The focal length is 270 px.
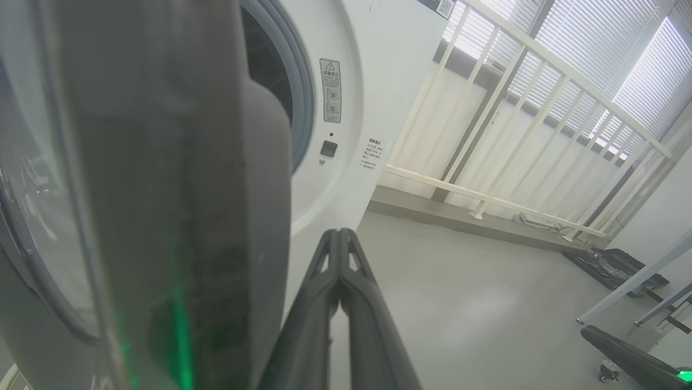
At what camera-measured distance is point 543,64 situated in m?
1.225

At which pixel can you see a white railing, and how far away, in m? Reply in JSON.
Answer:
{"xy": [514, 135], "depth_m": 1.427}

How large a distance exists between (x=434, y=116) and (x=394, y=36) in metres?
1.068

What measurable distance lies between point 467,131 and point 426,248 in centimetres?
65.1

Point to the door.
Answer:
(162, 189)

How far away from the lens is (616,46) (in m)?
1.359

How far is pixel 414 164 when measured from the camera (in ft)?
4.722

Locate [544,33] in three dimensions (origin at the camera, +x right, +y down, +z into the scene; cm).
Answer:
(98.5, -76.9, 128.8)

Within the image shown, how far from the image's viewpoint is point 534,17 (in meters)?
1.248

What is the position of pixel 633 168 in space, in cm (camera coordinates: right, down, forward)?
(194.7, -14.0, 173.8)

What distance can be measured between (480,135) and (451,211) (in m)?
0.476

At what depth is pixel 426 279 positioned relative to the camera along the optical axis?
1.010 meters

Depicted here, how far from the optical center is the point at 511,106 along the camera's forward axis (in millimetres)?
1343

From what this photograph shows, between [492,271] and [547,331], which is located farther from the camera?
[492,271]

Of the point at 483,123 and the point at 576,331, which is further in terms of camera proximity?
the point at 483,123

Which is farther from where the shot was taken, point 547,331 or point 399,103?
point 547,331

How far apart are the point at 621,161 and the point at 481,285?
4.933 feet

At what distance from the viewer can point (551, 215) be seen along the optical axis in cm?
176.8

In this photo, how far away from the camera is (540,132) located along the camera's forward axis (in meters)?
1.452
